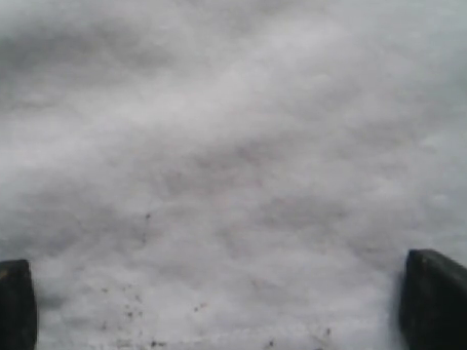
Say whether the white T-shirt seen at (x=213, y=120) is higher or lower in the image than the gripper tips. higher
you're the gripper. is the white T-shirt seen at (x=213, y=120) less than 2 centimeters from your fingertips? no
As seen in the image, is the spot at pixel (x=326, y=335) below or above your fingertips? below
